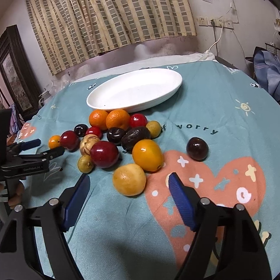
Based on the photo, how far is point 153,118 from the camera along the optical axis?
244 millimetres

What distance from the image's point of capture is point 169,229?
0.107 metres

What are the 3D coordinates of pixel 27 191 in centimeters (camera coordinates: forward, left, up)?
(17.8, 22.3, -10.4)

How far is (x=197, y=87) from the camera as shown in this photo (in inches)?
11.08

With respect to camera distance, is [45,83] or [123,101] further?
[45,83]

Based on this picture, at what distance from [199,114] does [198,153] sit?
9.6 centimetres

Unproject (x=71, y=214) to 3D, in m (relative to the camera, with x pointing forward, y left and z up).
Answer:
(0.063, 0.041, -0.046)

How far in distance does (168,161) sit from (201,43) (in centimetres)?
116.8

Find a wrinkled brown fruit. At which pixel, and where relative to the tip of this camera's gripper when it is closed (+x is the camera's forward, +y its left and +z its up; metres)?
[135, 135], offset (0.050, -0.004, 0.043)

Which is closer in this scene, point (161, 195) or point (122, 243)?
point (122, 243)

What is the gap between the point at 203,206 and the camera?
0.215 ft

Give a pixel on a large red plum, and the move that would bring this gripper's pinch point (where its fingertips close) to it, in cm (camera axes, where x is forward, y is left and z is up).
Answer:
[104, 154], offset (4.3, 3.8, 1.8)

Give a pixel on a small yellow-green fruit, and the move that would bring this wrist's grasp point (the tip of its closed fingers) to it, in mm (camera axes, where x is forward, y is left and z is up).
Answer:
(85,164), offset (55, 72, 1)

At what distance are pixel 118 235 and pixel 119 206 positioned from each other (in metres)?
0.036

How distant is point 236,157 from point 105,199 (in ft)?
0.574

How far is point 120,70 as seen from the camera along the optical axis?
0.595 metres

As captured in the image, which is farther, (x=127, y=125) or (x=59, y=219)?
(x=127, y=125)

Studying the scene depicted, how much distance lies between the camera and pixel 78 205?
7.7cm

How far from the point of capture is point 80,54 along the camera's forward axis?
91.1cm

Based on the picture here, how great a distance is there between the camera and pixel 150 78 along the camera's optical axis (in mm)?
384

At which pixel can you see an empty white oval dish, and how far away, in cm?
(173, 90), 24.7 cm

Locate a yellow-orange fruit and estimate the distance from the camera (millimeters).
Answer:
[129,178], 138 millimeters

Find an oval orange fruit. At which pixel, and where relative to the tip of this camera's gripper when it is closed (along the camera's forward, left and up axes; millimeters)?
(147,155), offset (25, -18, 19)
